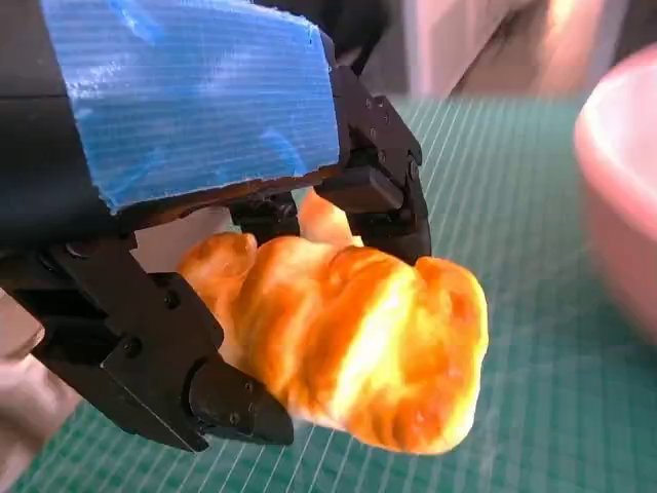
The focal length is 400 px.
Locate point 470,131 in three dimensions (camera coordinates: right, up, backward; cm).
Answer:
(12.5, 10.2, -35.1)

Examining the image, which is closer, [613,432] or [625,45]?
[613,432]

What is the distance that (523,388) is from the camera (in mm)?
184

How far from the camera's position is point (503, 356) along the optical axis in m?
0.197

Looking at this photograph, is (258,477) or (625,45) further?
(625,45)

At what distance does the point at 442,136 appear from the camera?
1.167ft

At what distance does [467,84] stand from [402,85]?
415 mm

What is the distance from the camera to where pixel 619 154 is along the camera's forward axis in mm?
221

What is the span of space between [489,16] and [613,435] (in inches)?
92.81

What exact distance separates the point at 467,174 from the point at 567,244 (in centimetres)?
9.6

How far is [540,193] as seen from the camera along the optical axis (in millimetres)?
277

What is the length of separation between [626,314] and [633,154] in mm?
92

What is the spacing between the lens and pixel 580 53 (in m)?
1.822

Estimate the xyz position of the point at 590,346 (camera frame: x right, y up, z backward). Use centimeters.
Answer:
(12.7, -4.7, -19.2)

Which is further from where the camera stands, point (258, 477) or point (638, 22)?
point (638, 22)

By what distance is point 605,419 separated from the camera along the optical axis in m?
0.168

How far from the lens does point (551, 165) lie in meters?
0.296
